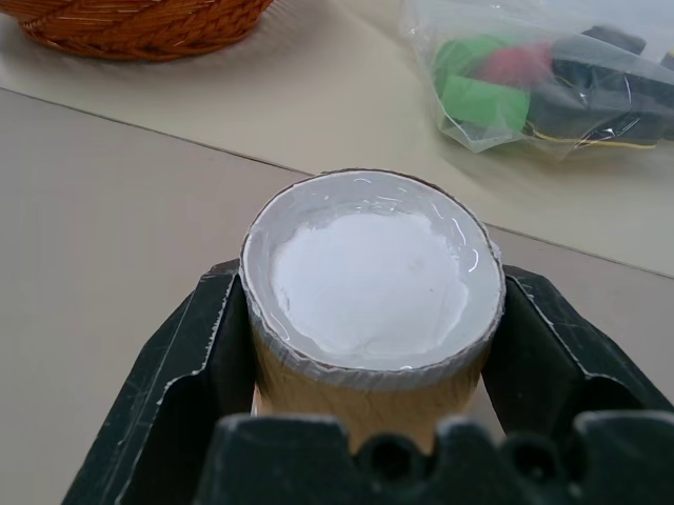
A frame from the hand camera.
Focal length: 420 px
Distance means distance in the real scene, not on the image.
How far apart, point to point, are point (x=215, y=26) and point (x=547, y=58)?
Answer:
8.7 inches.
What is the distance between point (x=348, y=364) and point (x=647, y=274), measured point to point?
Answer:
7.3 inches.
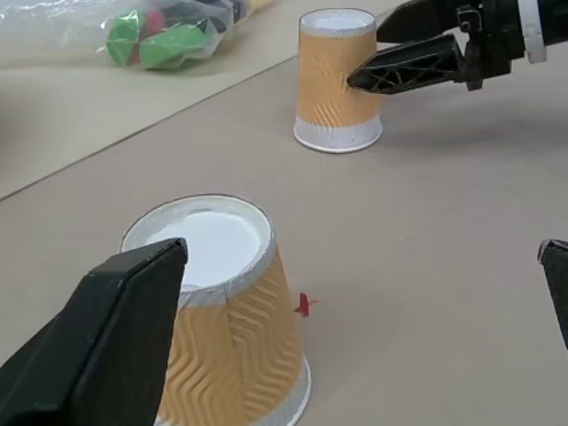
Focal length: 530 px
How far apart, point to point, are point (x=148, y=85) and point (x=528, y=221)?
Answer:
13.2 inches.
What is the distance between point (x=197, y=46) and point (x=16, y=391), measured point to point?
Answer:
18.1 inches.
